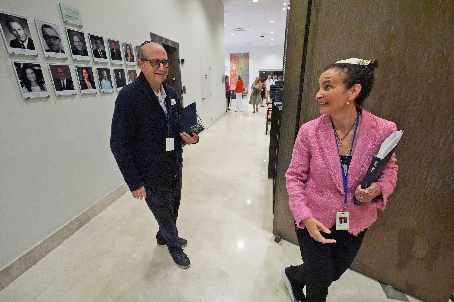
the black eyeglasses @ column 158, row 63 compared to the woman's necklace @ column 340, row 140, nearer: the woman's necklace
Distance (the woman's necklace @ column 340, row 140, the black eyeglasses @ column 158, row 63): 1036 millimetres
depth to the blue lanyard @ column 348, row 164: 1054 millimetres
